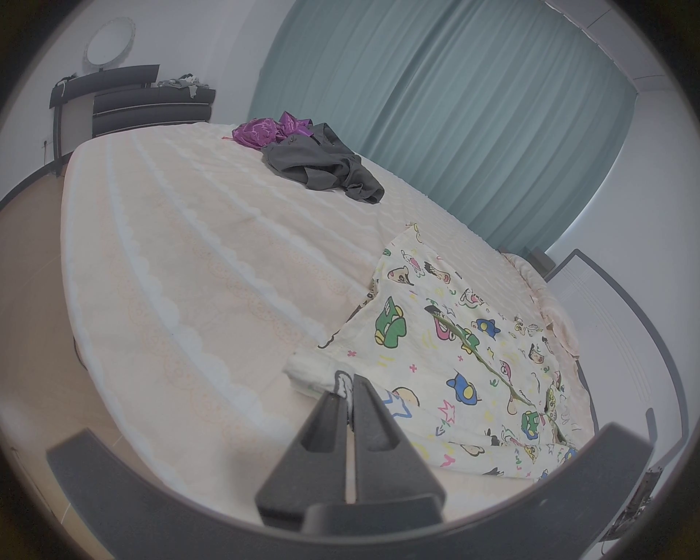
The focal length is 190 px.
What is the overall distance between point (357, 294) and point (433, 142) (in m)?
1.56

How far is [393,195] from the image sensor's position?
64.5 cm

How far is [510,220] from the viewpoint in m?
1.20

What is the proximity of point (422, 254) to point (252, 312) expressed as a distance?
312 mm

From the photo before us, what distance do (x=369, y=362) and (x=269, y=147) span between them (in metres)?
0.43

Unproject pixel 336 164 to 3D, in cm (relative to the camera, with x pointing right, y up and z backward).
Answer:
(-2.8, 25.0, -36.8)

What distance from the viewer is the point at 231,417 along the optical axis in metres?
0.09

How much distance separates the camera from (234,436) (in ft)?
0.26

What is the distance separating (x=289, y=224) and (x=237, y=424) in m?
0.23

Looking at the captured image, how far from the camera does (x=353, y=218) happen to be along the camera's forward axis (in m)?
0.35

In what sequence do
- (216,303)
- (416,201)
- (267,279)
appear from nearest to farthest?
1. (216,303)
2. (267,279)
3. (416,201)

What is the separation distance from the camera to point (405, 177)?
54.60 inches

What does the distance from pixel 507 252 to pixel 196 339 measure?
6.372 ft

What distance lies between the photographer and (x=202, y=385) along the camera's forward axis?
9.1cm

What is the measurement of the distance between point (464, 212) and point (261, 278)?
1.64 metres

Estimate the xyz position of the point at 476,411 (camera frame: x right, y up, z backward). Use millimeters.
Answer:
(135, -140, -152)

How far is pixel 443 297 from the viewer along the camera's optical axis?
286 millimetres

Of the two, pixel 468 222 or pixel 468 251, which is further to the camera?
pixel 468 222

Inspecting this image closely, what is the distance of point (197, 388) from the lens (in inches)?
3.46

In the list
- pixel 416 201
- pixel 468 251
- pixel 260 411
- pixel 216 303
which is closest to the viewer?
pixel 260 411

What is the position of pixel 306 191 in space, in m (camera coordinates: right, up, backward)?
(-0.085, 0.175, -0.347)

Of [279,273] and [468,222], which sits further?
[468,222]

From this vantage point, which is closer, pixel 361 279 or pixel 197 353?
pixel 197 353
